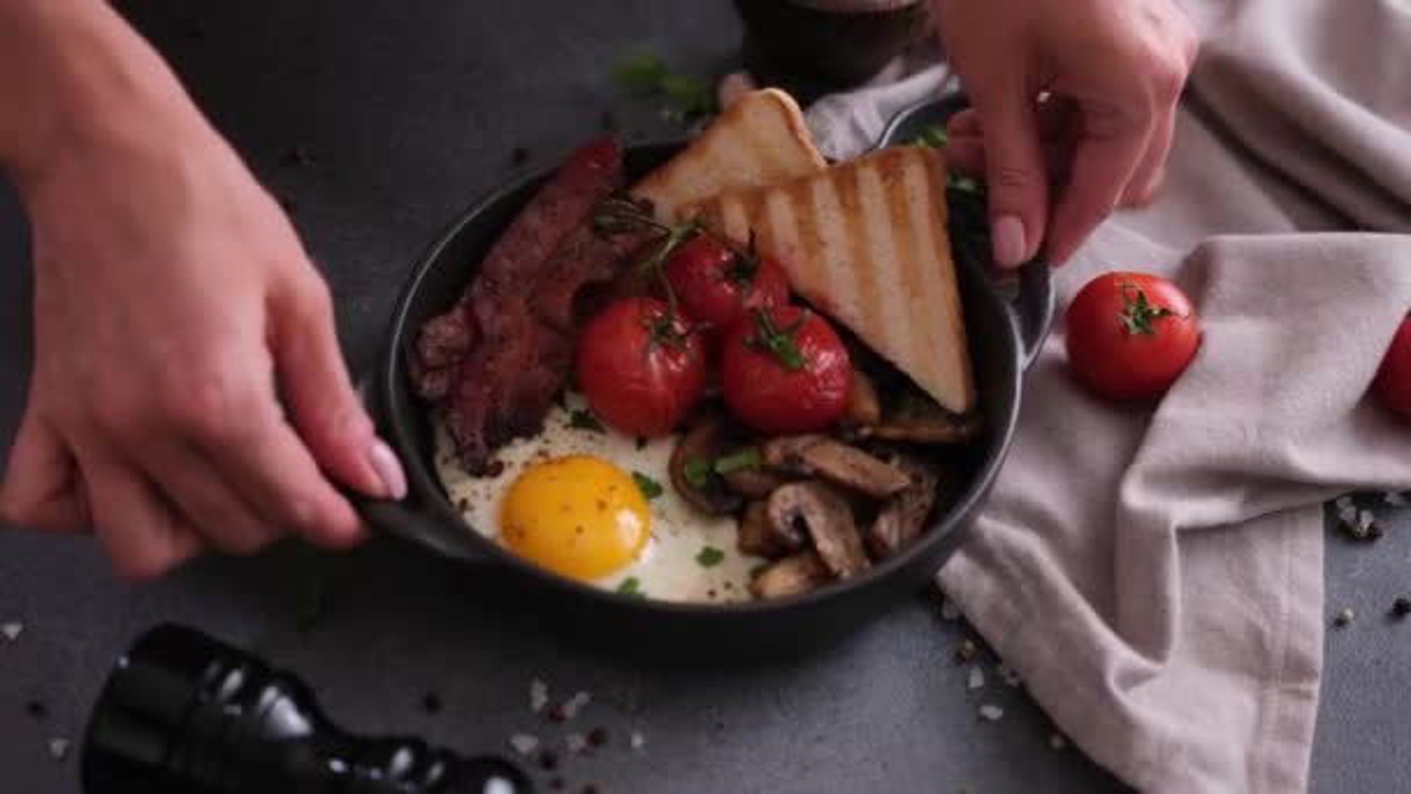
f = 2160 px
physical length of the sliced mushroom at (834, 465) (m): 0.05
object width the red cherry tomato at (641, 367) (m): 0.04
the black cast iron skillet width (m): 0.19
